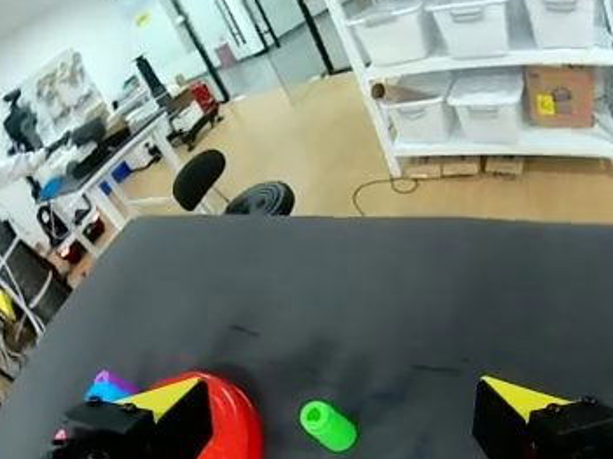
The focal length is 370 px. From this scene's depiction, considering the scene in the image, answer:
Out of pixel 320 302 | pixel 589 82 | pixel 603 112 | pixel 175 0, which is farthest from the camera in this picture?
pixel 175 0

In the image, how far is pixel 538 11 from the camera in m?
0.893

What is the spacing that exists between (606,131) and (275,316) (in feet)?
5.064

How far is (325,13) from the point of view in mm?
3412

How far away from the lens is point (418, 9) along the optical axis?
1144mm

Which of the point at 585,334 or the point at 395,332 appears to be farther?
the point at 395,332

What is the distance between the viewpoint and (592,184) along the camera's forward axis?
1.164 meters

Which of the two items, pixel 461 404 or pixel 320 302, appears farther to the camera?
pixel 320 302

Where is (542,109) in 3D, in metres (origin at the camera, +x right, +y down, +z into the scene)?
(0.952, -0.525, 1.246)

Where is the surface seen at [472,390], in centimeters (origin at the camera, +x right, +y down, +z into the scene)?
(12.7, 12.5, 24.7)

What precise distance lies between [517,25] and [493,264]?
1.331 metres

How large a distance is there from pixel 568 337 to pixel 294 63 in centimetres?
391.3

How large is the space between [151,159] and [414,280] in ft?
13.877

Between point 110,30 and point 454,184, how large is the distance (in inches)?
189.98

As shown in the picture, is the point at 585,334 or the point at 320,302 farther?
the point at 320,302

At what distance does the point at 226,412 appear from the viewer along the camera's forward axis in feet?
1.007

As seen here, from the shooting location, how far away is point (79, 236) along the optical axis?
8.434ft

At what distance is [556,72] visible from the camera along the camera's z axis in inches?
43.50

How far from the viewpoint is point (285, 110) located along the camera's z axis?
3.215 m

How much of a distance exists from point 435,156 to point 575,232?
4.663 feet

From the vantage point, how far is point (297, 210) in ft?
6.371

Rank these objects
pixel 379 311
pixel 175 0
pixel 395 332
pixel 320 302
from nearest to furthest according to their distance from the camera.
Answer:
pixel 395 332
pixel 379 311
pixel 320 302
pixel 175 0

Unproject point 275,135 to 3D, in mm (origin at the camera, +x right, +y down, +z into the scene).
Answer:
(-258, -746, 2862)
